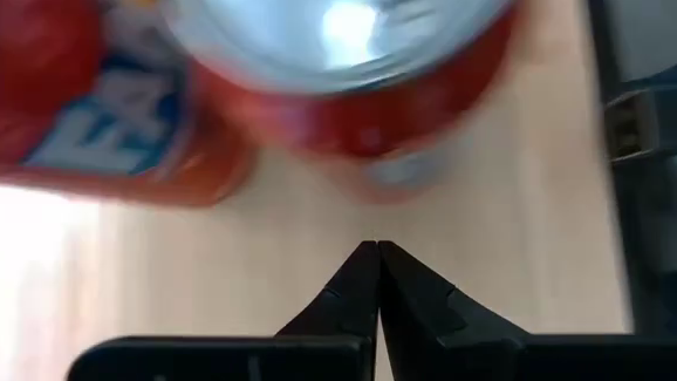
1. Say the depth of the spot at pixel (96, 54). Use metres.
0.087 meters
2. Of the spot at pixel (32, 151) and the spot at pixel (654, 46), which has the smaller depth?
The spot at pixel (32, 151)
3. Is the spot at pixel (545, 1) further back in the scene than the spot at pixel (152, 278)? (yes/no)
Yes
4. Could you estimate how far the spot at pixel (305, 230) is from the camera (metres)?
0.176 meters
5. What's the z-distance of the spot at pixel (629, 174) from the camera (metres)?
0.271 meters
6. Roughly how far is the spot at pixel (305, 230) from the spot at pixel (32, 151) in the actual scene (metres)?
0.108 meters
